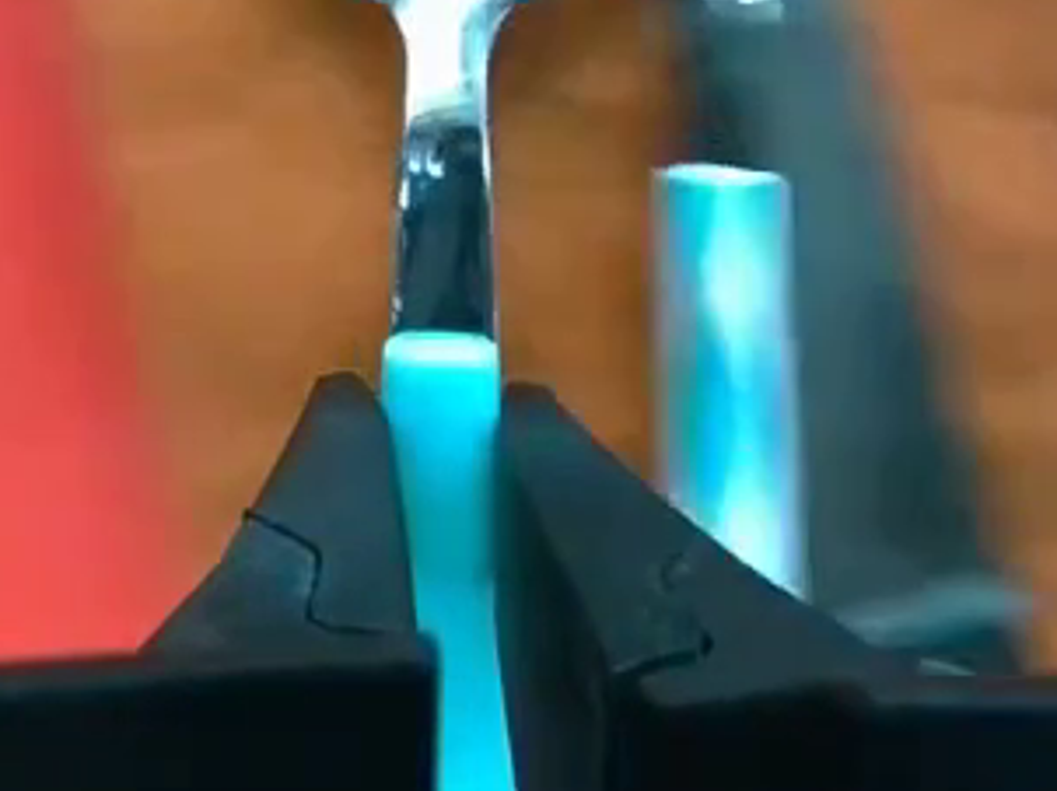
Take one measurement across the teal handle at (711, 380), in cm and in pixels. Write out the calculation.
Real size: about 1.2 cm
Opposite edges: (660, 382), (796, 378)
Size in the image = sqrt((796 - 660)^2 + (382 - 378)^2) = 136 px
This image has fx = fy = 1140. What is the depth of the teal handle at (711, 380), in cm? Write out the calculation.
Depth = focal length * real size / size in the image = 1140 * 1.2 / 136 = 10.1 cm
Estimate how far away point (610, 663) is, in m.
0.063
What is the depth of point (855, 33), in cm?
10.0
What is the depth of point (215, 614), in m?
0.064
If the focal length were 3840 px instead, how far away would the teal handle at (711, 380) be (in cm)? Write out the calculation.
Depth = focal length * real size / size in the image = 3840 * 1.2 / 136 = 33.9 cm
